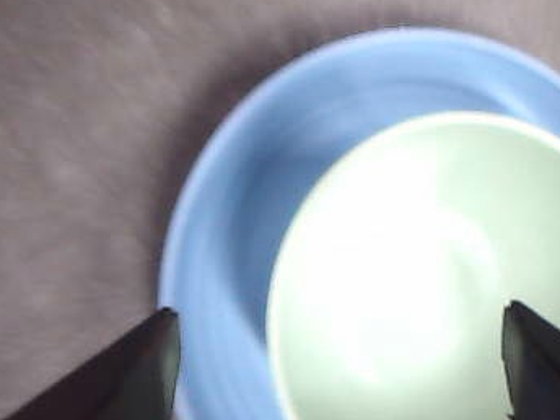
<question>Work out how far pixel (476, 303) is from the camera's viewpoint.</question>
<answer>Around 298 millimetres.</answer>
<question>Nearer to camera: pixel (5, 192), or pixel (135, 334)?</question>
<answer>Pixel (135, 334), I think.</answer>
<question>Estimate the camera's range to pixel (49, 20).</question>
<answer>About 283 millimetres from the camera.</answer>
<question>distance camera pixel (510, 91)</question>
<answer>Somewhere near 291 millimetres.</answer>
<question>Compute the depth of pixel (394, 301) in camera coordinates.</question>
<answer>It's about 293 millimetres away.</answer>
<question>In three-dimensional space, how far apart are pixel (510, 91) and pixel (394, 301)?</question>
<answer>About 97 millimetres.</answer>
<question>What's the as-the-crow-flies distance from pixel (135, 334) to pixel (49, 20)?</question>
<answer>Somewhere around 202 millimetres.</answer>
